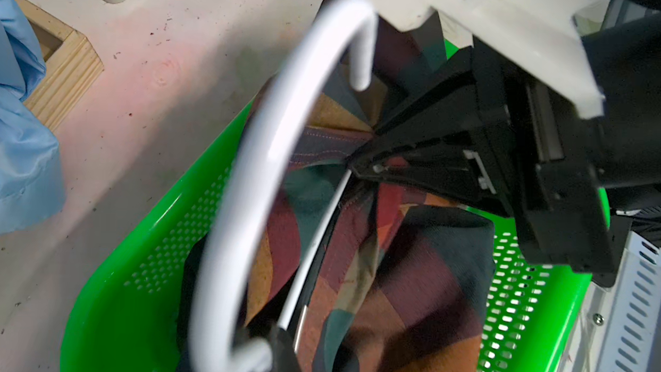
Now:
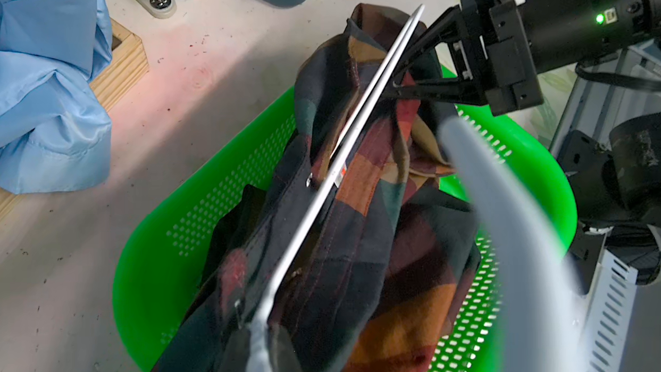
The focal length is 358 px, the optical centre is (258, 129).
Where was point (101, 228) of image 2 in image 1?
[61, 263]
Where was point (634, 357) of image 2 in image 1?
out of view
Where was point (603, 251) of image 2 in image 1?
[630, 234]
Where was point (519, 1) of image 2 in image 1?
moved
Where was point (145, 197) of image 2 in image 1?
[110, 222]
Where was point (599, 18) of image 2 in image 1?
moved
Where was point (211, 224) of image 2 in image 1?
[181, 260]
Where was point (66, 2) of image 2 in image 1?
out of view
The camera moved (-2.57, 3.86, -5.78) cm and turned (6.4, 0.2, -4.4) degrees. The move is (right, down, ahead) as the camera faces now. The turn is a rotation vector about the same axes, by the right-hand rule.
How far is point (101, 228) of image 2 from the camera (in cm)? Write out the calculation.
In image 1: (61, 263)
Lens distortion: small, but non-square pixels can throw off triangulation
Depth by eye ≈ 35.8 cm
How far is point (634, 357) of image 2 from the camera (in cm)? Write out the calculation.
In image 1: out of view, so can't triangulate
Depth by eye ≈ 37.3 cm
